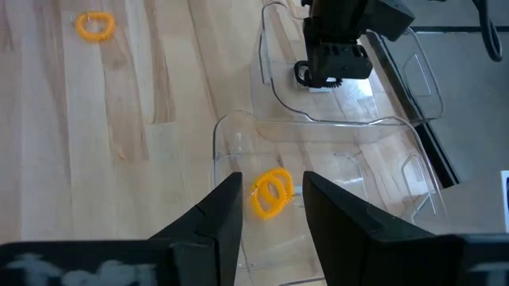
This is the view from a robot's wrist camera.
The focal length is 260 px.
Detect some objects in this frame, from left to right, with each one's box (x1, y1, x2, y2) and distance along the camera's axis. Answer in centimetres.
yellow spiral wristband: [75, 11, 115, 42], 37.5 cm
clear plastic bin: [213, 111, 447, 285], 42.2 cm
clear plastic bin: [251, 2, 444, 123], 41.7 cm
yellow spiral wristband: [251, 168, 294, 220], 35.2 cm

